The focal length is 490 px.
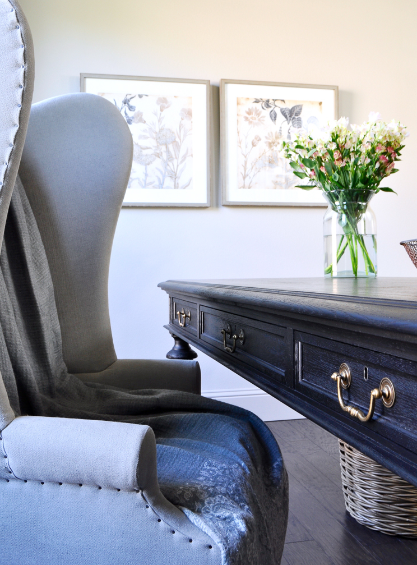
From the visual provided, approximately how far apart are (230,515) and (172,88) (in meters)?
2.64

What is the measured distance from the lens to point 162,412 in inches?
46.0

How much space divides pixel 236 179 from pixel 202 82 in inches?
23.3

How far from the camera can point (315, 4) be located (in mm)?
3050

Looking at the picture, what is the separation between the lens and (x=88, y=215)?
1.42 meters

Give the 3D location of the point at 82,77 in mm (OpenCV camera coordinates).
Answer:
(-704, -1147, 2782)

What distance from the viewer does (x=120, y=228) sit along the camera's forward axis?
286cm

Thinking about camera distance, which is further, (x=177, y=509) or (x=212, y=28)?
(x=212, y=28)

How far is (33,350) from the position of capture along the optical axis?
117 centimetres

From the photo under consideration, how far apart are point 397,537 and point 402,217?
2.09 m

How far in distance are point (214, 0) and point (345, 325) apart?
2.88 metres

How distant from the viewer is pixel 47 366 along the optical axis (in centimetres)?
118

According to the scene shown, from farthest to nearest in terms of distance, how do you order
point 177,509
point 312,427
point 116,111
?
point 312,427, point 116,111, point 177,509

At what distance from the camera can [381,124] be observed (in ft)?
4.73

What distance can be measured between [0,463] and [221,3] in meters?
2.98

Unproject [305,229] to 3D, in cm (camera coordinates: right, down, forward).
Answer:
(61, -33, 308)

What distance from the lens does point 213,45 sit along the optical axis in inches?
116

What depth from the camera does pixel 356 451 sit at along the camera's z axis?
5.43 ft

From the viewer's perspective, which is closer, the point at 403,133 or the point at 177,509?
the point at 177,509

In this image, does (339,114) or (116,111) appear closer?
(116,111)

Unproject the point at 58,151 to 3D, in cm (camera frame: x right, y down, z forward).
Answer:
(-41, -36, 136)

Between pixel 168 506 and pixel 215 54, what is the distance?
281cm

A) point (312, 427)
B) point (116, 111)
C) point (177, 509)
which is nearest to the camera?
point (177, 509)
